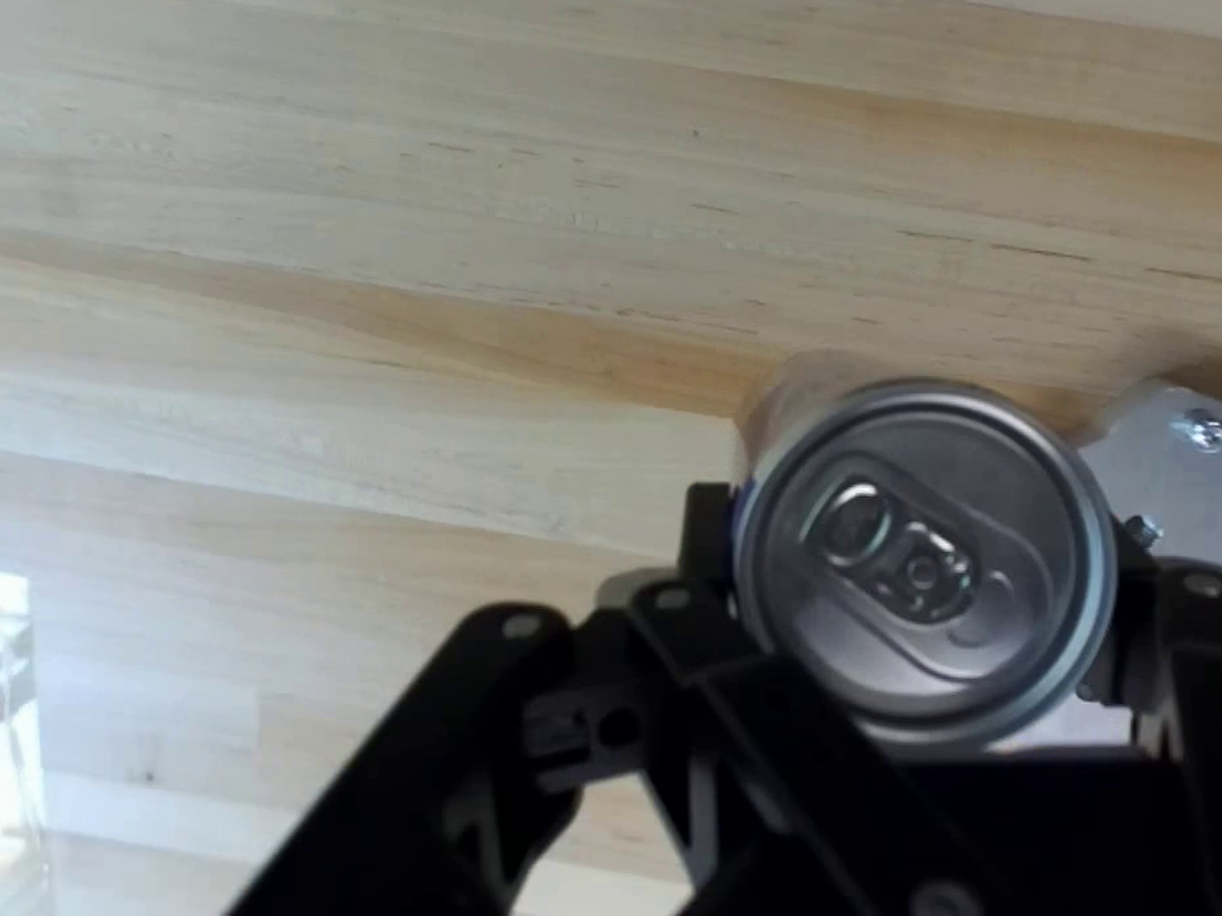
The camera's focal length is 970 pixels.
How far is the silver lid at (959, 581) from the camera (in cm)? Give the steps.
Physical size ~ 5.7 cm
Opposite edges: (787, 430), (1074, 682)
Size in the image = sqrt((1074 - 787)**2 + (682 - 430)**2) = 382 px
Distance = focal length * physical size / size in the image = 970 * 5.7 / 382 = 14.5 cm
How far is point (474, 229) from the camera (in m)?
0.40
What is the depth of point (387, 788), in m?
0.09
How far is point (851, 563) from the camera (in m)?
0.15
